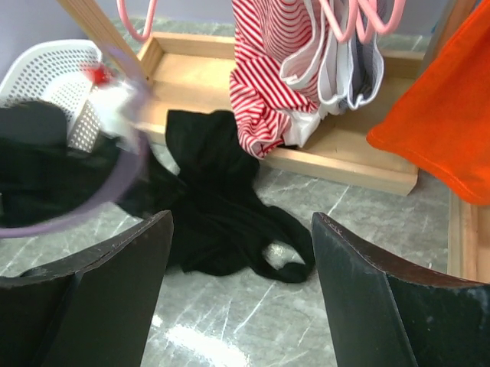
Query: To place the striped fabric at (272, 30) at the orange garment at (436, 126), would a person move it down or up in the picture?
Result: down
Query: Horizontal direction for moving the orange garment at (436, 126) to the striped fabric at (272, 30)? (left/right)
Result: left
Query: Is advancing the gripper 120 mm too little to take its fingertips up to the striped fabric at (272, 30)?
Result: yes
